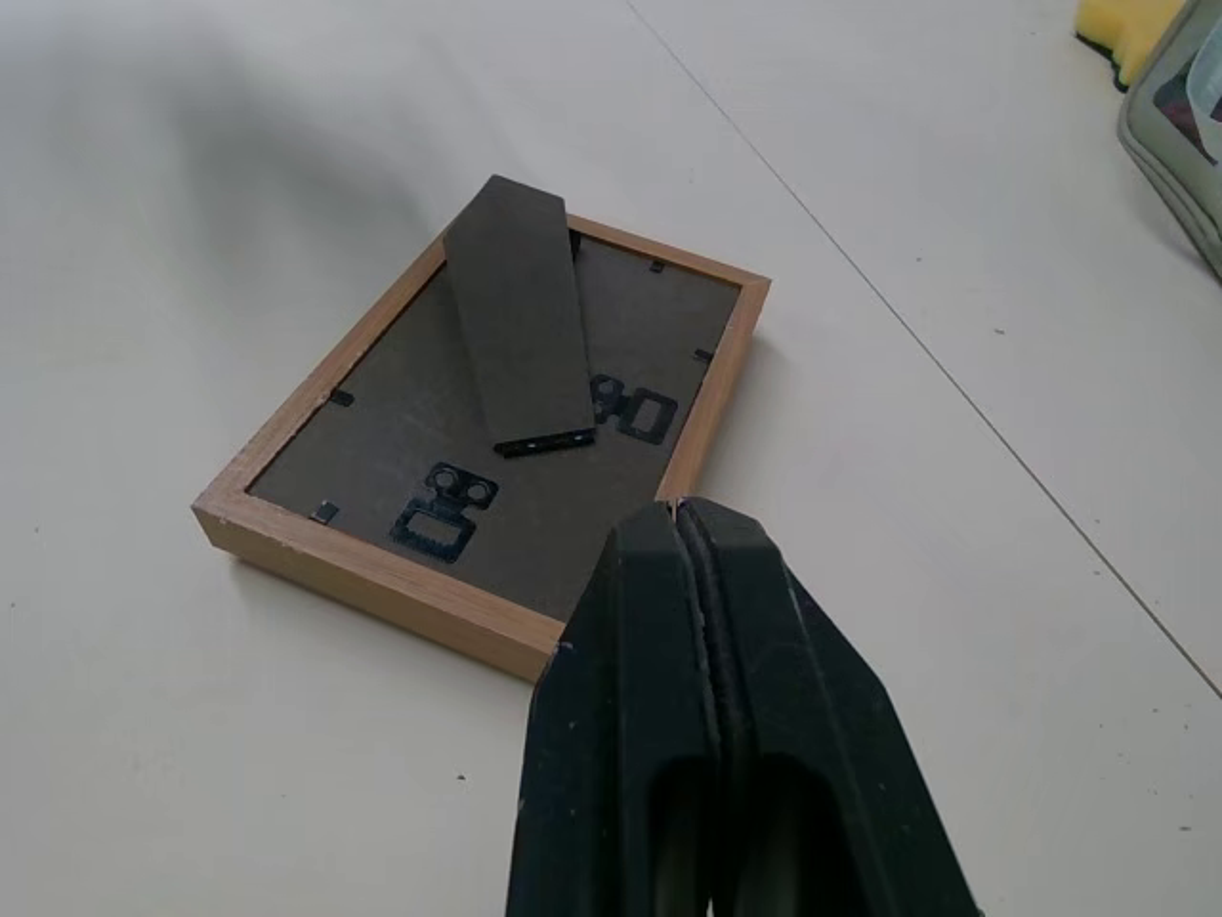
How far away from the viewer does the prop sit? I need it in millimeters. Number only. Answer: 238
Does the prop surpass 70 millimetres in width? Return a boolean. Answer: false
